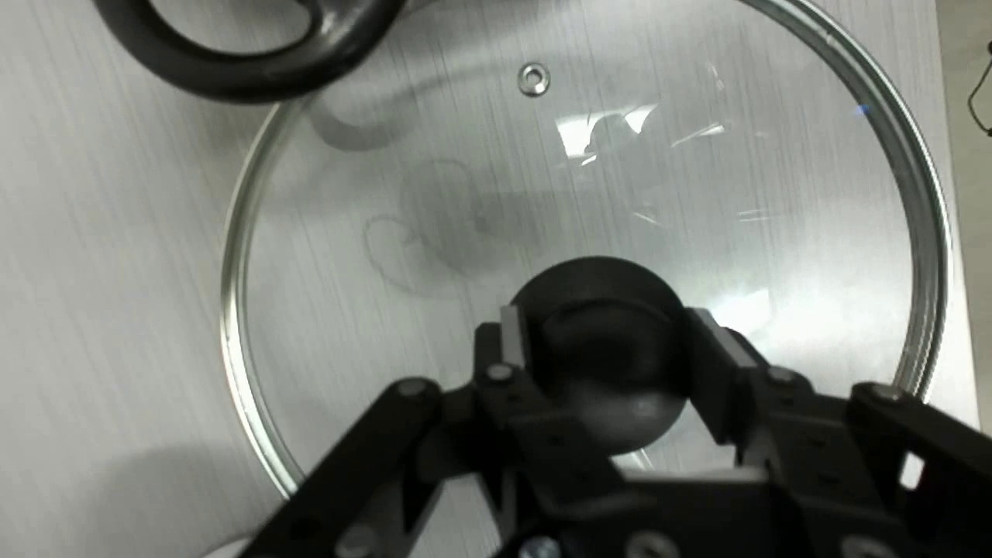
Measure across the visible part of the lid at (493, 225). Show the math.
Actual span ≈ 23.9 cm
Edge pixels: (225, 268), (927, 157)
Apparent span = sqrt((927 - 225)^2 + (268 - 157)^2) = 711 px
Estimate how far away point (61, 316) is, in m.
0.276
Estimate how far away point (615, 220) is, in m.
0.254
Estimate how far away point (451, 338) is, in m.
0.269
